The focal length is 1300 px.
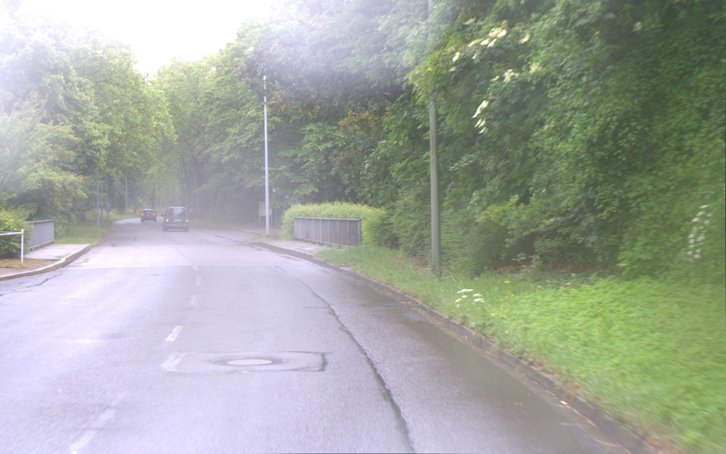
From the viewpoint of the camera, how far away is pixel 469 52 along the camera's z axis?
19.0 m

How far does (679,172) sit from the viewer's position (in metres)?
16.4

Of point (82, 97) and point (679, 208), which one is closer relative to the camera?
point (679, 208)

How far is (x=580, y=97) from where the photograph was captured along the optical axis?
16997 millimetres

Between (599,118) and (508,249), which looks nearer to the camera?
(599,118)

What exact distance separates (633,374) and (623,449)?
129 cm

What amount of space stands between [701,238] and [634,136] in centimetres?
197

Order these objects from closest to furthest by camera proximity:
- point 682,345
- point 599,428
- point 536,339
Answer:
point 599,428 → point 682,345 → point 536,339

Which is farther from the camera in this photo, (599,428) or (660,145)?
(660,145)

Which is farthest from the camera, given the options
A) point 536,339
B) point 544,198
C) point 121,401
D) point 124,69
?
point 124,69

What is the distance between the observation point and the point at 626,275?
60.4 feet

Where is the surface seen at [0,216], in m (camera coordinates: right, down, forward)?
(-9.68, -0.16, 34.86)

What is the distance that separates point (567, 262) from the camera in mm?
21775

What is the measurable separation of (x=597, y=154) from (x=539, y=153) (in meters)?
3.23

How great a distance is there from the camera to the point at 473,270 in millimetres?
22786

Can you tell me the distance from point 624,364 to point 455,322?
7.06m

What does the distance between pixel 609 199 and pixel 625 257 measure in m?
0.94

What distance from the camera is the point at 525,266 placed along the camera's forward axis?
23.2 metres

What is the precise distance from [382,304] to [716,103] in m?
7.00

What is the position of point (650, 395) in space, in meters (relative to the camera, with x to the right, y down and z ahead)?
(1.98, 1.17, 8.81)

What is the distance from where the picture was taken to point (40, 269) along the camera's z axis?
32672 mm

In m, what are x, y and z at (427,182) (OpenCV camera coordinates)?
(1.50, -0.88, 28.85)

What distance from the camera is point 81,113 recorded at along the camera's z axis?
65612mm
